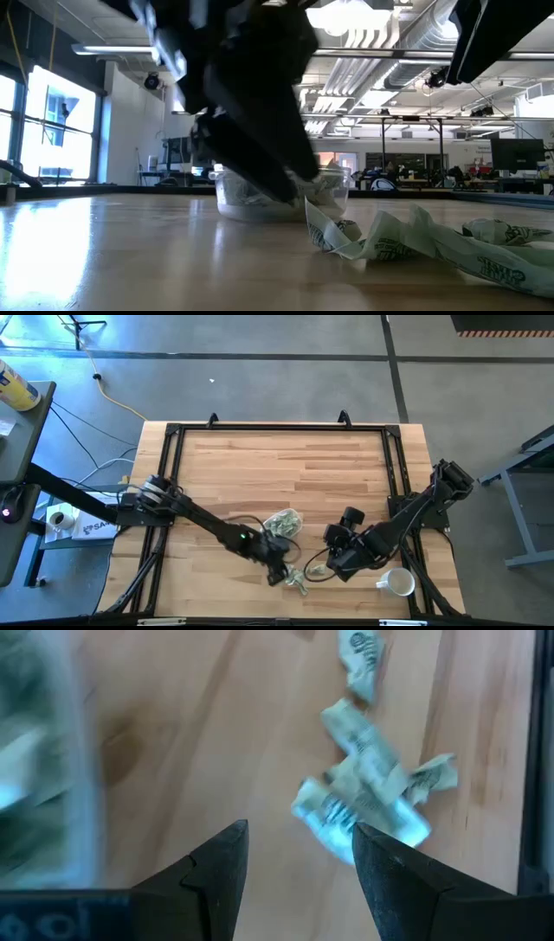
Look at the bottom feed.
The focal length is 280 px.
Work out how the tool tip must move in its own frame to touch the loose packets located at (x=363, y=794). (Unit: inches)
1.4 inches to the right, 0.1 inches up, 1.6 inches forward
